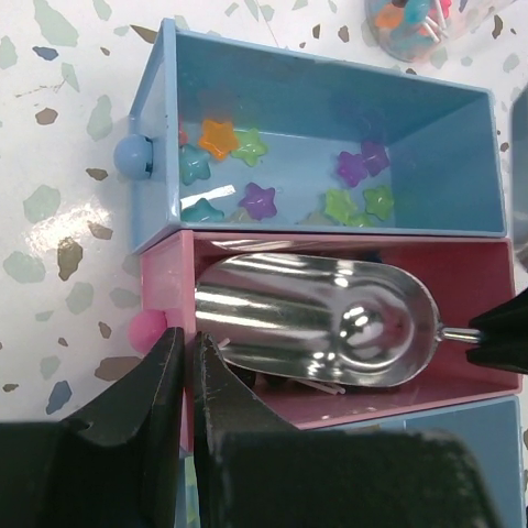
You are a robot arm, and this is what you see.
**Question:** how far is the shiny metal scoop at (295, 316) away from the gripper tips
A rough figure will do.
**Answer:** 62 millimetres

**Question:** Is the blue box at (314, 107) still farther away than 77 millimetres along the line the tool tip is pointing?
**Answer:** Yes

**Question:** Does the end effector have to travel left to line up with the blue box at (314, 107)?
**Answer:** No

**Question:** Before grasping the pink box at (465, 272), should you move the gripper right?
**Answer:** Yes

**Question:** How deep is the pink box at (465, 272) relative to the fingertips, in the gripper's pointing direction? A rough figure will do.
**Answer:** 66 millimetres

